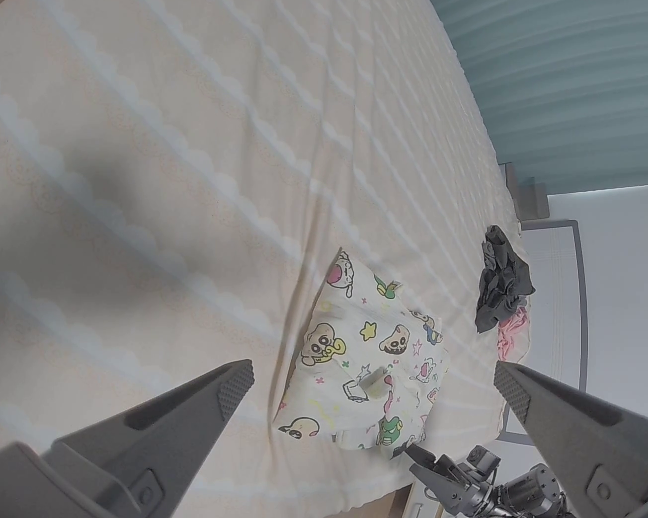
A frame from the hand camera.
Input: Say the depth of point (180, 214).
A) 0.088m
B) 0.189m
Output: B)
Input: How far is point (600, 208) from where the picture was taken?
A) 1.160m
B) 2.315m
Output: A)
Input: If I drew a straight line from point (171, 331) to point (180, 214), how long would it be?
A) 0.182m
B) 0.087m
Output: B)
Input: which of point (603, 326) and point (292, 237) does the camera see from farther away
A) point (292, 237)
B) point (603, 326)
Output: B)
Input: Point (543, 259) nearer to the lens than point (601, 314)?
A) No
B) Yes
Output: A)
